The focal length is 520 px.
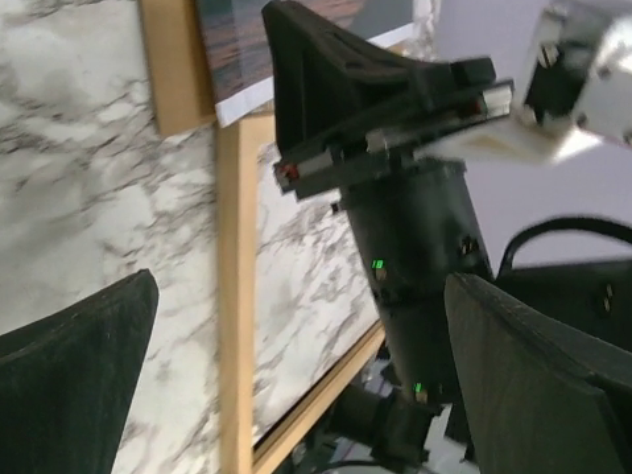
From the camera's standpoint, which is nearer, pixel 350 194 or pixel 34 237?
pixel 350 194

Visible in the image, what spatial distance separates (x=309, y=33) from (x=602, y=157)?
23.77 inches

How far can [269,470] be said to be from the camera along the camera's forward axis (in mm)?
491

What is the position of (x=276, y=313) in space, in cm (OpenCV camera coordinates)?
(-3.6, 7.0, 48.1)

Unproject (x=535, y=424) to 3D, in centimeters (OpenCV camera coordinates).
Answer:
(3.8, 3.3, 9.0)

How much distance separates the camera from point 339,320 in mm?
623

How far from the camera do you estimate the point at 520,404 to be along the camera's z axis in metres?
0.10

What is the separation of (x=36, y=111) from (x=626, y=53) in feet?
0.78

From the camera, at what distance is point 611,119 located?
14.1 cm

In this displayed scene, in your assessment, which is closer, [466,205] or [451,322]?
[451,322]

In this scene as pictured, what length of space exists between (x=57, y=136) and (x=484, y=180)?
654mm

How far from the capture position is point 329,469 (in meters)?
0.67

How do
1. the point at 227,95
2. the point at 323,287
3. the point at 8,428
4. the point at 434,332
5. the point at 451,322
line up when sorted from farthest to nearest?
the point at 323,287 > the point at 227,95 > the point at 434,332 > the point at 451,322 > the point at 8,428

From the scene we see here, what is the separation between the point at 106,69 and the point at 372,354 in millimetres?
543

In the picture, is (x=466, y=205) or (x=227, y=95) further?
(x=227, y=95)

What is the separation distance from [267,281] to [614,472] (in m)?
0.40

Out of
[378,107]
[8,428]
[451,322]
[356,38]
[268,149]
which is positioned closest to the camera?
[8,428]

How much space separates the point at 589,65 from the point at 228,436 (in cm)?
39.0

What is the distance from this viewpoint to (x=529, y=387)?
3.63 inches

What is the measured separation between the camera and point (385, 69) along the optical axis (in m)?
0.21

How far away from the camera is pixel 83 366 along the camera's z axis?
0.342 feet

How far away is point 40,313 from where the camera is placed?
26.2cm

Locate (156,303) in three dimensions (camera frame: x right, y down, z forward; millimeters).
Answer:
(-47, 20, 155)
